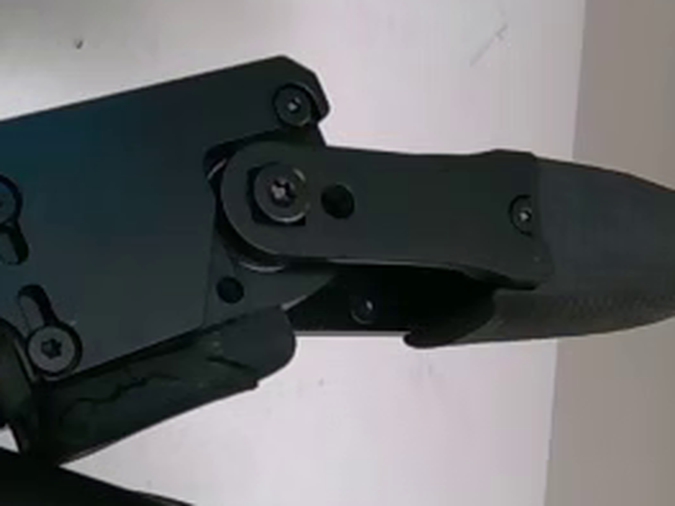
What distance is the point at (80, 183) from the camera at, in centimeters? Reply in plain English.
The depth of the point at (80, 183) is 8.3 centimeters.
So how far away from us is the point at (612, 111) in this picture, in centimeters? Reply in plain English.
The point at (612, 111) has a depth from the camera of 116.6 centimeters.
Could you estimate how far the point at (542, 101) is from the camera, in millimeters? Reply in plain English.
From the lens, the point at (542, 101) is about 779 millimeters away.
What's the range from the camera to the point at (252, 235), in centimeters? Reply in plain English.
In camera coordinates, the point at (252, 235) has a depth of 8.8 centimeters.
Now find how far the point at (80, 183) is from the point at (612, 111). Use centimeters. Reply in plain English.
The point at (612, 111) and the point at (80, 183) are 114.4 centimeters apart.
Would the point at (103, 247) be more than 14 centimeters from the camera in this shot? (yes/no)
No
